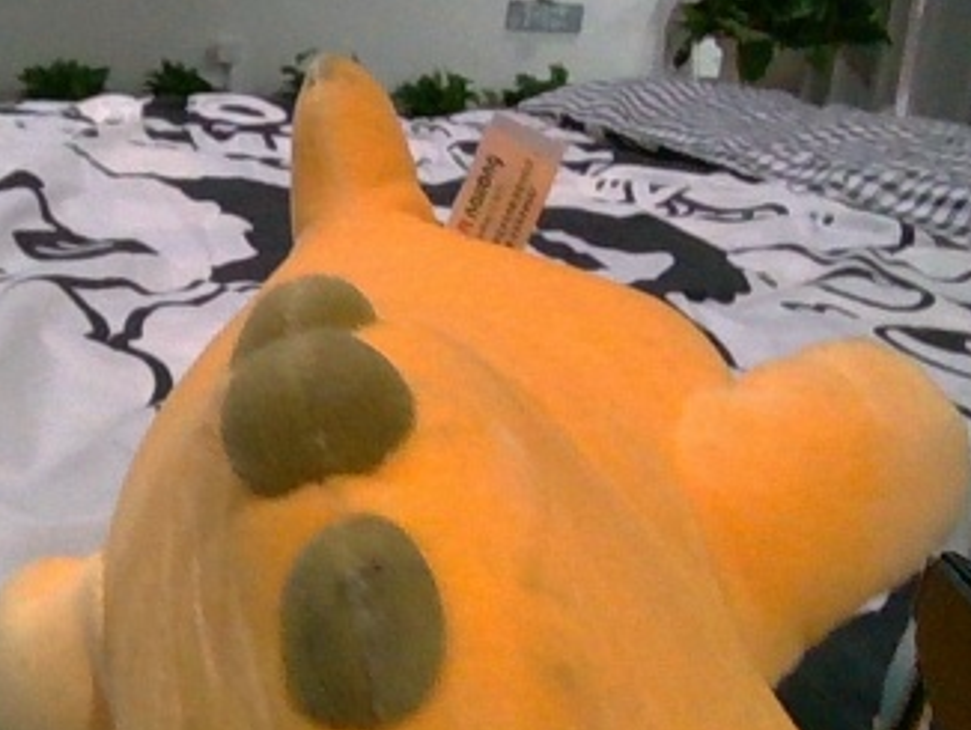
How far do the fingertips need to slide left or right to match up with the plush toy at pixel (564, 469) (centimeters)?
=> right by 2.1 centimetres
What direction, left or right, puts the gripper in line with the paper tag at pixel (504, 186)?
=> right
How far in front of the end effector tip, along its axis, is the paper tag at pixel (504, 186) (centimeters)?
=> 20.5 centimetres
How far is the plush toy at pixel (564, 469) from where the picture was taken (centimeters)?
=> 14.7 centimetres
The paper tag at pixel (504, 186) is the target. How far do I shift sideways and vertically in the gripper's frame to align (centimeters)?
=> right by 3.7 centimetres / down by 5.0 centimetres
